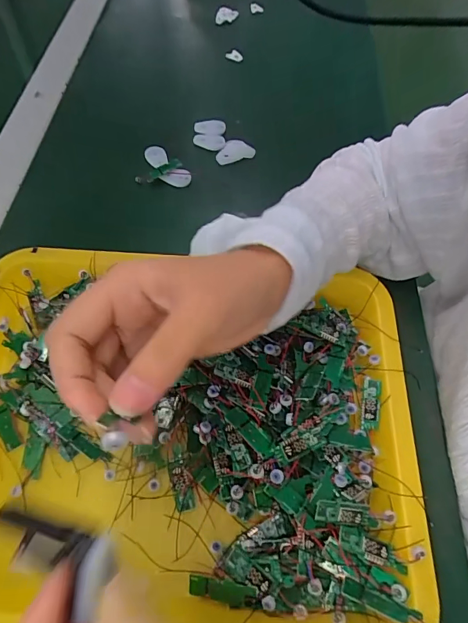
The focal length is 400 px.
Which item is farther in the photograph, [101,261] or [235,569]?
[101,261]

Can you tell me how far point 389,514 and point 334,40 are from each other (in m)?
0.908

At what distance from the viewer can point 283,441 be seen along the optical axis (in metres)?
0.251

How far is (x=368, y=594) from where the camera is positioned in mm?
224

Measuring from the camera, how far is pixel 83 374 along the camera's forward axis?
15.2cm

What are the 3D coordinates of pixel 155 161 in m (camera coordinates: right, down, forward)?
(-0.086, -0.166, 0.444)

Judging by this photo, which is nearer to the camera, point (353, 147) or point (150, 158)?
point (353, 147)

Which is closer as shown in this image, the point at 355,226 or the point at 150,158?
the point at 355,226

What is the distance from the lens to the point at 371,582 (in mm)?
229

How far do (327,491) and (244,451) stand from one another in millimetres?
57

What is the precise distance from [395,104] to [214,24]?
1.892 ft

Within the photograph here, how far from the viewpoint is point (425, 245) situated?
29.4 cm

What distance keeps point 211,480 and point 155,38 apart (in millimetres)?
667

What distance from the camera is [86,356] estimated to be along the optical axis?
157mm

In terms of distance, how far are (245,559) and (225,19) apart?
71.1 centimetres

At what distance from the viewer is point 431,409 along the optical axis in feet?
0.999

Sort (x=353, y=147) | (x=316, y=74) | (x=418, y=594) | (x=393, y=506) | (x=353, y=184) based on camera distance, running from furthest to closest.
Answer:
(x=316, y=74) → (x=353, y=147) → (x=353, y=184) → (x=393, y=506) → (x=418, y=594)

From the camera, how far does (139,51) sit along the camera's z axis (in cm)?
63.4

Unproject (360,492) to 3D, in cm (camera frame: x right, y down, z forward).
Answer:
(8.1, 11.5, 25.6)

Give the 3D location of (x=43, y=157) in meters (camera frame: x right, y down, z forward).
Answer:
(-0.196, -0.158, 0.412)

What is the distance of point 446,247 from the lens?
0.287 meters

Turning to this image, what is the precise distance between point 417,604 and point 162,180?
40.6 centimetres

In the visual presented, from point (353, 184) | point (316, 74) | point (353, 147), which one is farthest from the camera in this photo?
point (316, 74)
